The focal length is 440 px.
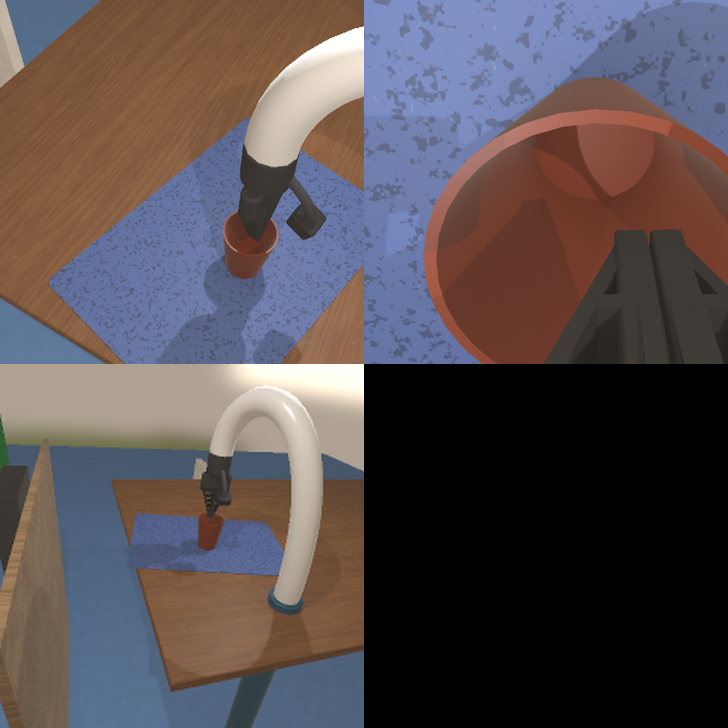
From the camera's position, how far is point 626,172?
0.656ft

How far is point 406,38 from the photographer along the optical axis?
0.189m

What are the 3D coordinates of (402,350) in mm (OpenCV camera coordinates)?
(-81, 97, 262)

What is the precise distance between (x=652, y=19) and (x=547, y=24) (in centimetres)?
4.3

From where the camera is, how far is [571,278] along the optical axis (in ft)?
0.530

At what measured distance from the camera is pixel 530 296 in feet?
0.483

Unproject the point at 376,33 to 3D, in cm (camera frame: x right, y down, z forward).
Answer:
(-6.9, -6.1, 18.9)

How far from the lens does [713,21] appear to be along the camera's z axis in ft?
0.568

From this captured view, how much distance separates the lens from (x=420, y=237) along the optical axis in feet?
0.752

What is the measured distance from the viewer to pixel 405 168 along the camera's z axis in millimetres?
214

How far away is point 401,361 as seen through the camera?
26.6 centimetres

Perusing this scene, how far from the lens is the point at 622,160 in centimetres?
19.8

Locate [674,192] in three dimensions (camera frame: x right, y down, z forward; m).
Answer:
(0.050, 0.004, 0.165)

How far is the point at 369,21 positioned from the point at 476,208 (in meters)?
0.105
